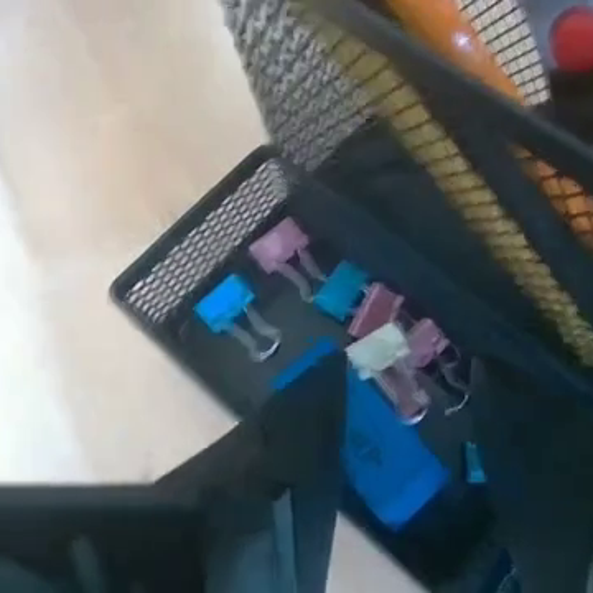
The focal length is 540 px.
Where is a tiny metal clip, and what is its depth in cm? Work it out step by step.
Position in the image: (224, 303)
Opposite edges: (214, 290), (270, 354)
Span in pixels = sqrt((270 - 214)^2 + (354 - 290)^2) = 85 px
Real span: about 2.5 cm
Distance = focal length * real span / span in pixels = 540 * 2.5 / 85 = 15.9 cm
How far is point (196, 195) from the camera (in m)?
0.171
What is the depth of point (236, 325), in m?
0.150
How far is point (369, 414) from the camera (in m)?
0.130
